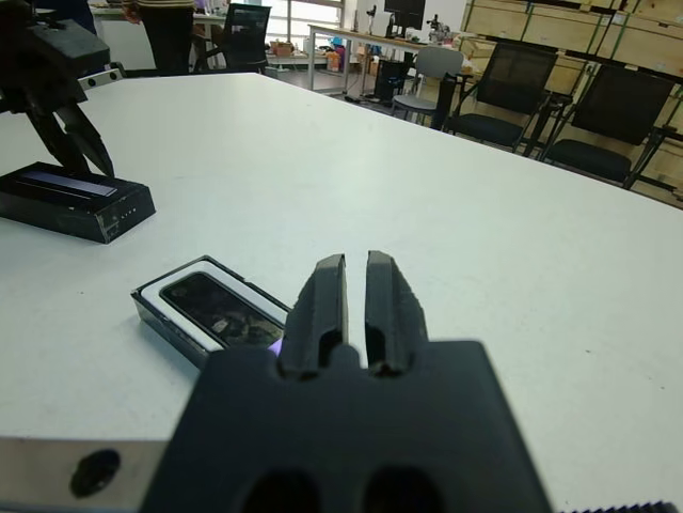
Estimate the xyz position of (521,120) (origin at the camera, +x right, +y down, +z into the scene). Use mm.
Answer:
(1252, -1142, 2346)

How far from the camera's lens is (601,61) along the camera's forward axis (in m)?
2.16

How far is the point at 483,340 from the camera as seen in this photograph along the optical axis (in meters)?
0.21

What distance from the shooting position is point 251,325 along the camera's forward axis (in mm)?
171

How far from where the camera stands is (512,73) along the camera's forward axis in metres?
2.34

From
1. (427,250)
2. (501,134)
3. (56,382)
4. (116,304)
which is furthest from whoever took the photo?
(501,134)

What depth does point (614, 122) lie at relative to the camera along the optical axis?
2016 mm

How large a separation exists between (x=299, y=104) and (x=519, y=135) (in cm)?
199.0

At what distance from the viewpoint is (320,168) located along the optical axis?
0.40 m

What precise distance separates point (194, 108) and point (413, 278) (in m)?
0.51

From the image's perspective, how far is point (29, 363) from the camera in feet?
0.53

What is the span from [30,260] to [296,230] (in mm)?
191

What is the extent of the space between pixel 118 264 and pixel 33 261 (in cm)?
5.9

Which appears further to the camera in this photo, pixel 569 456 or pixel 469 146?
pixel 469 146

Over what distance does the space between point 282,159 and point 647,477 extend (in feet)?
1.41

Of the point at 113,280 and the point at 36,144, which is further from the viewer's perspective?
the point at 36,144

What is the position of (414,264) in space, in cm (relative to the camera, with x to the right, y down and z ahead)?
(5.2, -0.8, 26.6)

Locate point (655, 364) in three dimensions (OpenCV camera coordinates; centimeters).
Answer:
(20.5, 6.2, 21.0)

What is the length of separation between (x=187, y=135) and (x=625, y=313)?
53.5 cm

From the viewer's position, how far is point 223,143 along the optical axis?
1.405ft

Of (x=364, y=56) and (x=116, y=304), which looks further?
(x=364, y=56)

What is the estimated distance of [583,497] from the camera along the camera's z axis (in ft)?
0.47

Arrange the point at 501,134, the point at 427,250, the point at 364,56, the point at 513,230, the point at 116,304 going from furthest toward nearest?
the point at 364,56, the point at 501,134, the point at 513,230, the point at 427,250, the point at 116,304
